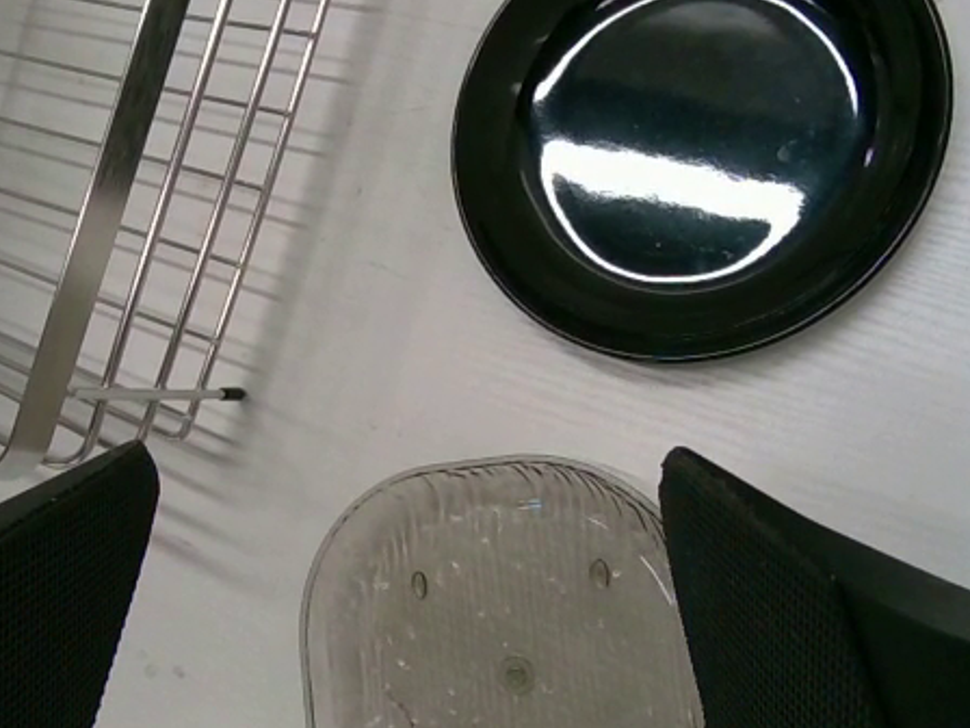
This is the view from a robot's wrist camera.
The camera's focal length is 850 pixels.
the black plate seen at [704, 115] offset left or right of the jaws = Right: 88 mm.
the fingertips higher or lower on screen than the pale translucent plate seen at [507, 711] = Higher.
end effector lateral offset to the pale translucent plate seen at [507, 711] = Right: 28 mm.
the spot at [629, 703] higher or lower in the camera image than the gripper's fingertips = Lower.
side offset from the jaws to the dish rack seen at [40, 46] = Left: 194 mm.
